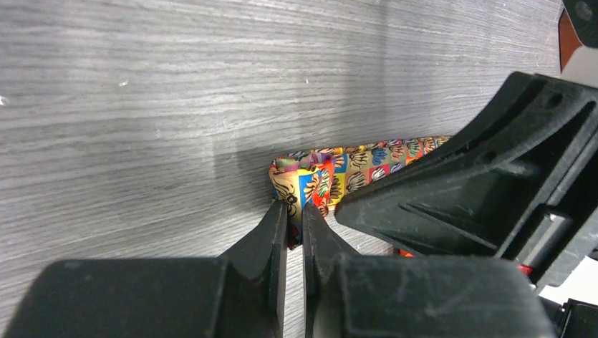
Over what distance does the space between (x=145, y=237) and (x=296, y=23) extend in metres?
0.13

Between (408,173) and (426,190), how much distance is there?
1.3 cm

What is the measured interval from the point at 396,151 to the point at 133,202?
0.17 m

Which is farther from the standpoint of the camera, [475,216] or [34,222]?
[475,216]

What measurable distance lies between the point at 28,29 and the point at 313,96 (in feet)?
0.41

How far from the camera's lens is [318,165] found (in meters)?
0.15

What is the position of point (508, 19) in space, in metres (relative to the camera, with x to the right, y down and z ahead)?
(0.224, -0.159, 0.327)

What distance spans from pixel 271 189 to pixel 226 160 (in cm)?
3.3

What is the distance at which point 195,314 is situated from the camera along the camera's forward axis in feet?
0.10

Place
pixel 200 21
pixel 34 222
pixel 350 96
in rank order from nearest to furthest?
pixel 34 222, pixel 200 21, pixel 350 96

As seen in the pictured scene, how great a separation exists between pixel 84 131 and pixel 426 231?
16.3 centimetres

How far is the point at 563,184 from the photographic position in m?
0.13

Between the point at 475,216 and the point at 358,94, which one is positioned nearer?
the point at 475,216

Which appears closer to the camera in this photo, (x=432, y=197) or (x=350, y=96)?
(x=432, y=197)

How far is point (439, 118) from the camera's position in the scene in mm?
272

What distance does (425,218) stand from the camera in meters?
0.16

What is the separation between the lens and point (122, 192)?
126 millimetres

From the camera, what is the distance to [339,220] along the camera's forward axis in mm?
173

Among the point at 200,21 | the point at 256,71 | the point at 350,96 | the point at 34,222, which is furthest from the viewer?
the point at 350,96

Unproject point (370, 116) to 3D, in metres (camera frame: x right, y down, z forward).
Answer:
(0.050, -0.036, 0.214)

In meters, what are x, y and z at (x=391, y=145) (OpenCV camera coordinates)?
(0.066, -0.017, 0.222)

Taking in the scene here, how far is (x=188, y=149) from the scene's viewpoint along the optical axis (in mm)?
140

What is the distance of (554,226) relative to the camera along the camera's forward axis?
13.2 centimetres
